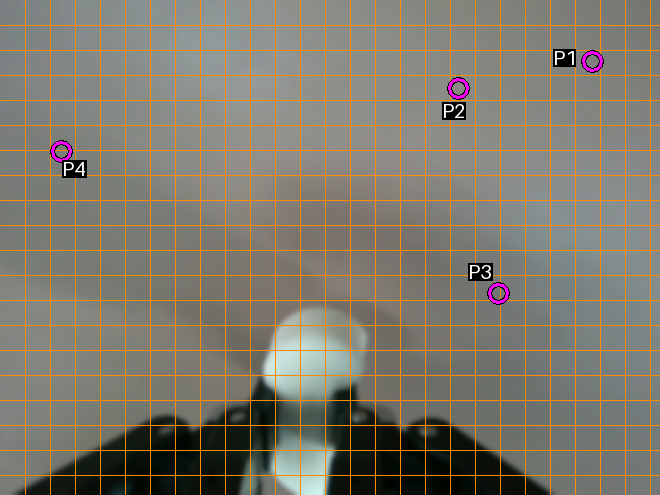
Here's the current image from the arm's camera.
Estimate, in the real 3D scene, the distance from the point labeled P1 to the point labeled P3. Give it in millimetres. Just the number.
108
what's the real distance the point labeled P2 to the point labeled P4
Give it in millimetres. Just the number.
181
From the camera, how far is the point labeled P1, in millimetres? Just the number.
166
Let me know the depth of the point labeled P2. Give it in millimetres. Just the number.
170
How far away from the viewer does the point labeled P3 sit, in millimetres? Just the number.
196
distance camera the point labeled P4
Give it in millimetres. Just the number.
182
